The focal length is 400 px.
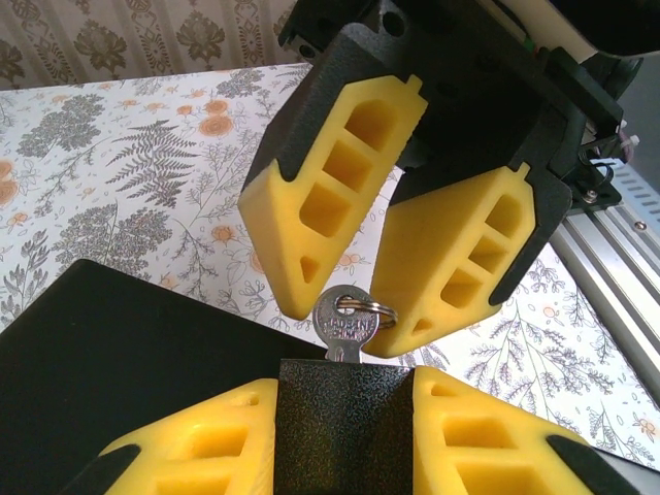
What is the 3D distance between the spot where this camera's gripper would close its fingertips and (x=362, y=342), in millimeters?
13

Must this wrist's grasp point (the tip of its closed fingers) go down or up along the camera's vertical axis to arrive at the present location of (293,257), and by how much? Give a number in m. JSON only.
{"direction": "up", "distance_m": 0.032}

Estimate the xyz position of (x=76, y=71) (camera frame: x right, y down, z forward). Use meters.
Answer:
(-0.382, -0.263, 0.591)

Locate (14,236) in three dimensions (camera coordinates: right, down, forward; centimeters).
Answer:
(-30.3, -1.1, 37.7)

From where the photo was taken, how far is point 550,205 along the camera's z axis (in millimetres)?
113

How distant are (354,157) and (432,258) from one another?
37 millimetres

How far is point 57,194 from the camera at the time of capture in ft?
1.357

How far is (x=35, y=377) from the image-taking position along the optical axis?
0.119 m

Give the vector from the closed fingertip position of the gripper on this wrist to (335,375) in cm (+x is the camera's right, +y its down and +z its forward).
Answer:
(-0.1, -0.7, -0.6)

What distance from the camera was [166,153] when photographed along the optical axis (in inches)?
17.88

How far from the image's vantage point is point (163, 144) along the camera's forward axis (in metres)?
0.464

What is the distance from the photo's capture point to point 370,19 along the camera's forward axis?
0.320 ft

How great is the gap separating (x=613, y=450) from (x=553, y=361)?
0.064 m

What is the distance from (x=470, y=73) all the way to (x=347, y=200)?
0.051 m

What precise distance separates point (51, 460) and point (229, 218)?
0.299 meters

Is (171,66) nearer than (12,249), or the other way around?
(12,249)

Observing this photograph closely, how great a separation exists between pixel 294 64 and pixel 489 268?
1.792 feet

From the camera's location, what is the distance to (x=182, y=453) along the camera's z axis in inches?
2.58

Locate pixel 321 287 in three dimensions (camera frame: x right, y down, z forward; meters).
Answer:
(-0.003, 0.010, 0.100)

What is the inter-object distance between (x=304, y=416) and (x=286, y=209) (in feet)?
0.148

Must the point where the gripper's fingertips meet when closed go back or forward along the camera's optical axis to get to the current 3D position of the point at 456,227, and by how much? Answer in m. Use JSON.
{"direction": "forward", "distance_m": 0.017}

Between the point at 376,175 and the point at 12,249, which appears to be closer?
the point at 376,175

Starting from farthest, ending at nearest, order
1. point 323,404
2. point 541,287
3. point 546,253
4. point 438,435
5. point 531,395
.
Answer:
point 546,253
point 541,287
point 531,395
point 323,404
point 438,435

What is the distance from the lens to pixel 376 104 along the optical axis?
96 millimetres

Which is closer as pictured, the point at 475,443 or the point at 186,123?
the point at 475,443

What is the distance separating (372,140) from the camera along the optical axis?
0.102 metres

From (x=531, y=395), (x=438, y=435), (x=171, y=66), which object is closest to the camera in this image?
(x=438, y=435)
